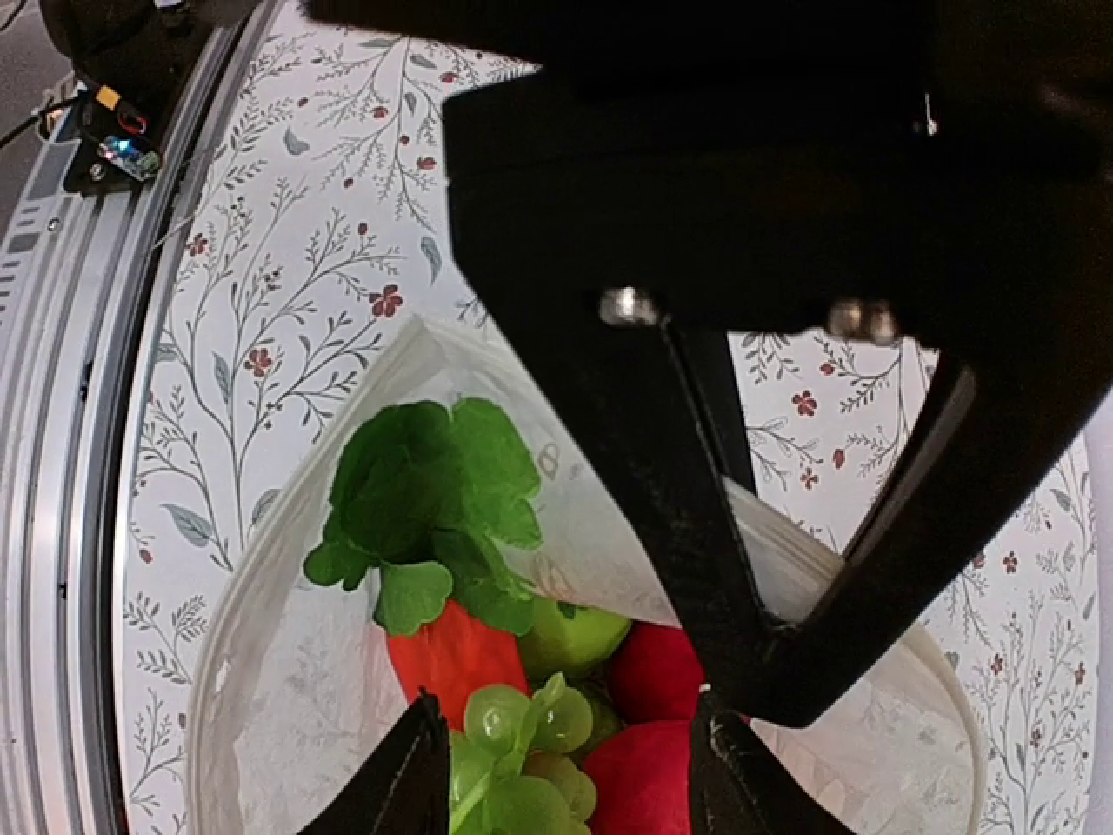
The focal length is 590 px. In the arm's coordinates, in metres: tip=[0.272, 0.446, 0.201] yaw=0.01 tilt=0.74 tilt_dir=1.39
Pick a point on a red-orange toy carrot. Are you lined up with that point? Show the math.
Red-orange toy carrot: pixel (449, 658)
Going straight down, the gripper lands at: (523, 664)
Gap right in the picture: about -0.021 m
Gap up in the picture: about 0.002 m
Picture right, in the arm's axes = (cos(yaw), sin(yaw)) = (cos(0.01), sin(0.01)) = (1.000, 0.010)
Picture up, in the arm's axes = (-sin(yaw), cos(yaw)) = (-0.010, 1.000)
Move = gap right * picture right + gap up * picture up = -0.021 * (1.000, 0.010) + 0.002 * (-0.010, 1.000) = (-0.021, 0.002) m
Goal = tip + move = (0.272, 0.446) + (-0.021, 0.002) = (0.251, 0.448) m
Length of the move = sqrt((-0.021)^2 + 0.002^2) = 0.021 m
Lined up (within 0.02 m)? 0.021 >= 0.02, so no
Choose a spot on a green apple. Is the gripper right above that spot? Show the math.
Green apple: pixel (574, 635)
Going straight down, the gripper lands at: (523, 664)
Gap right in the picture: about 0.022 m
Gap up in the picture: about 0.005 m
Picture right, in the arm's axes = (cos(yaw), sin(yaw)) = (cos(0.01), sin(0.01)) = (1.000, 0.010)
Picture up, in the arm's axes = (-sin(yaw), cos(yaw)) = (-0.010, 1.000)
Move = gap right * picture right + gap up * picture up = 0.022 * (1.000, 0.010) + 0.005 * (-0.010, 1.000) = (0.022, 0.005) m
Goal = tip + move = (0.272, 0.446) + (0.022, 0.005) = (0.294, 0.451) m
Length of the move = sqrt(0.022^2 + 0.005^2) = 0.023 m
Lined up (within 0.02 m)? 0.023 >= 0.02, so no
